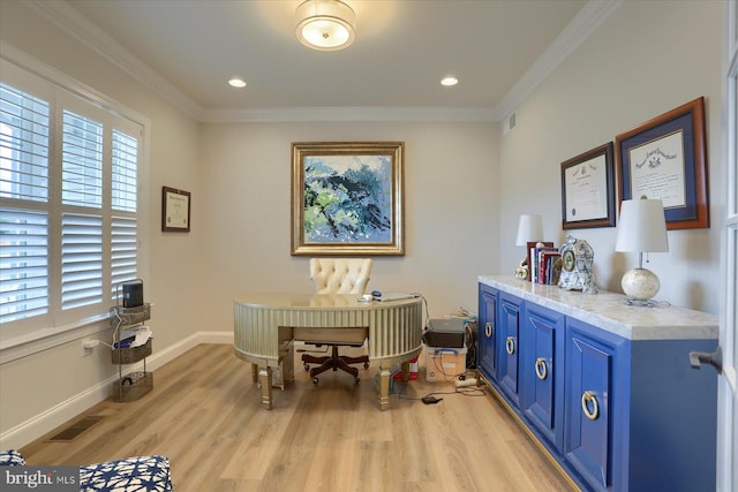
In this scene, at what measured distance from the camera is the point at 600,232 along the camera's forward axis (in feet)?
7.55

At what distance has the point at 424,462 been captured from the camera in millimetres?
1978

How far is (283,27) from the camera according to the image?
2504 mm

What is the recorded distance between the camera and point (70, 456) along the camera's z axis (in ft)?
6.62

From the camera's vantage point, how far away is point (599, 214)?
2287 millimetres

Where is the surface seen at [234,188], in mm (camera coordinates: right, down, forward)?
(-1606, -689, 4207)

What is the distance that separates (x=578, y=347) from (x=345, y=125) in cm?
338

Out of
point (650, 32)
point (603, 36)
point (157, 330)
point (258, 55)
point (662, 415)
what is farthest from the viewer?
point (157, 330)

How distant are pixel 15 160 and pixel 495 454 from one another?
3286 mm

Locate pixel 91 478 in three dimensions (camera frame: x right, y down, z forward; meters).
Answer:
(-0.87, 0.73, 1.10)

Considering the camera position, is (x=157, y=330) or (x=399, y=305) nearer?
(x=399, y=305)

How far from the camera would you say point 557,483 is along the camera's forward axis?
1.80 meters

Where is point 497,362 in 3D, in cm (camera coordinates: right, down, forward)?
(96, 87, 264)

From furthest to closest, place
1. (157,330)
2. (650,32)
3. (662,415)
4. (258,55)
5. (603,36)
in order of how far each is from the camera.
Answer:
1. (157,330)
2. (258,55)
3. (603,36)
4. (650,32)
5. (662,415)

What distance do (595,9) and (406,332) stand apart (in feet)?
8.13

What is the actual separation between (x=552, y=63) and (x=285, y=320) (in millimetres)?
2922

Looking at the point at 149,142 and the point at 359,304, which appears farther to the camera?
the point at 149,142

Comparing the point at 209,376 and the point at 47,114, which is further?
the point at 209,376

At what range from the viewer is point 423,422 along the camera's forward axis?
242 centimetres

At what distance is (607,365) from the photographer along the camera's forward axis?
4.60 feet

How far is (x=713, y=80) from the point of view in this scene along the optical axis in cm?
151

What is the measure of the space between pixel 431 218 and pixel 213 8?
2821 mm

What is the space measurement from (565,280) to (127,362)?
3212 millimetres
